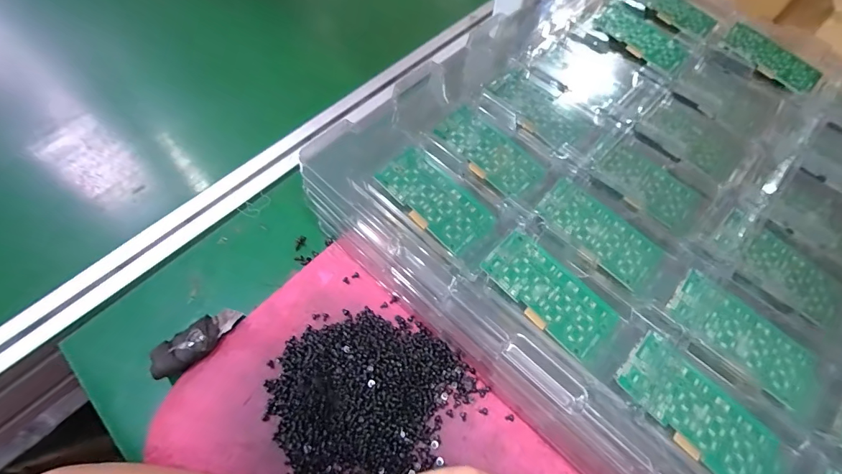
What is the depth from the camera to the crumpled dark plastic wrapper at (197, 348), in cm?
32.8
